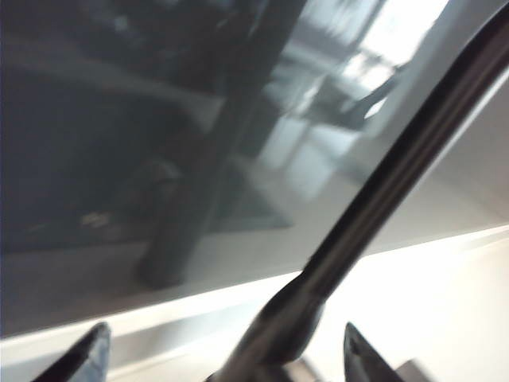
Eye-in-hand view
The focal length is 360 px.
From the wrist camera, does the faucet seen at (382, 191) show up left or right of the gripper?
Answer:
right
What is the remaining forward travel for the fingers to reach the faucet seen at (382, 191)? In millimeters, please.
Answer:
101 mm
